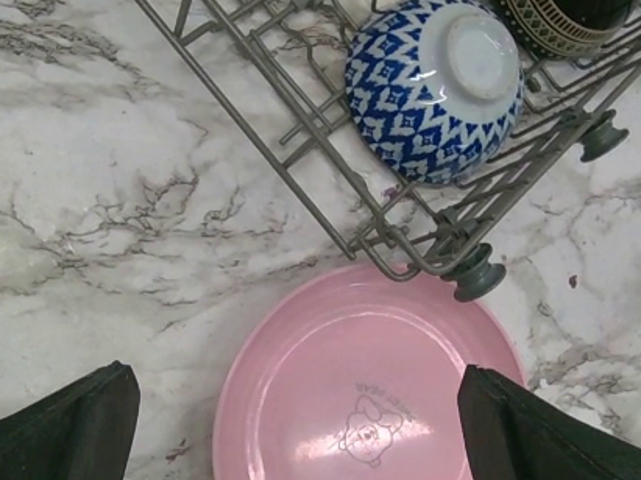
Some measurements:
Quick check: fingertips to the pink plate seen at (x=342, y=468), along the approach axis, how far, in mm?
77 millimetres forward.

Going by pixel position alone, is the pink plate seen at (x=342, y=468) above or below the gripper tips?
The pink plate seen at (x=342, y=468) appears below the gripper tips in the picture.

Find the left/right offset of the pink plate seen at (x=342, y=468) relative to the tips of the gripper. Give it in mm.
For the pink plate seen at (x=342, y=468): 17 millimetres right.

